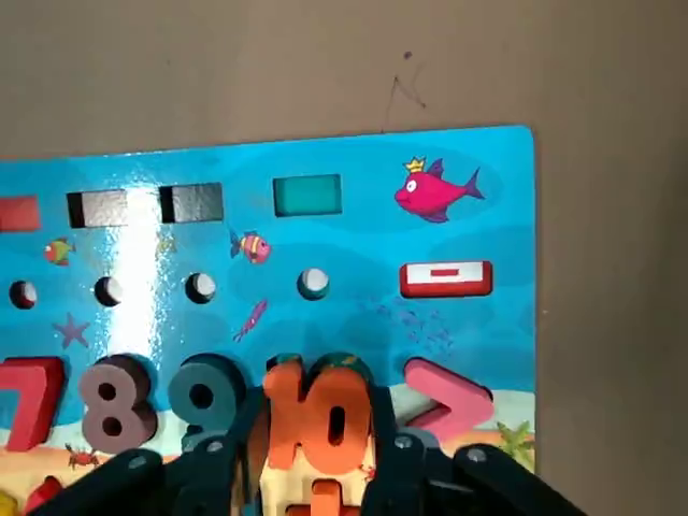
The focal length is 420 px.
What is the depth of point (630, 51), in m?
0.140
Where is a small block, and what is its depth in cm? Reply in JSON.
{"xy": [19, 215], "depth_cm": 16.3}
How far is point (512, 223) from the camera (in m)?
0.146
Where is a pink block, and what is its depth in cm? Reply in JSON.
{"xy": [467, 405], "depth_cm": 14.8}
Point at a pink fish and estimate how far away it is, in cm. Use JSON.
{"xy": [426, 196], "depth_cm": 14.7}
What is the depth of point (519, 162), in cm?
14.3
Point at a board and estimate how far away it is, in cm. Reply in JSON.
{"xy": [373, 253], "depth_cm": 15.1}
